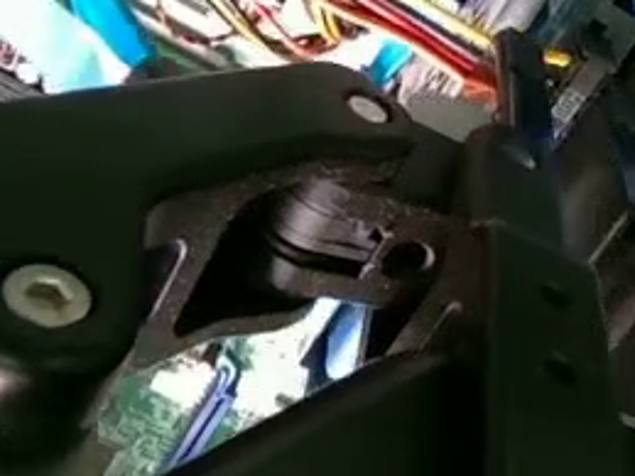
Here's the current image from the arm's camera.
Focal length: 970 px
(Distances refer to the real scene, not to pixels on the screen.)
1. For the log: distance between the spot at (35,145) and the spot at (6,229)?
around 1.1 cm
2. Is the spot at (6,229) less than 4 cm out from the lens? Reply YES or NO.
NO
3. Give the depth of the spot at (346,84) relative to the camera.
around 11.3 cm
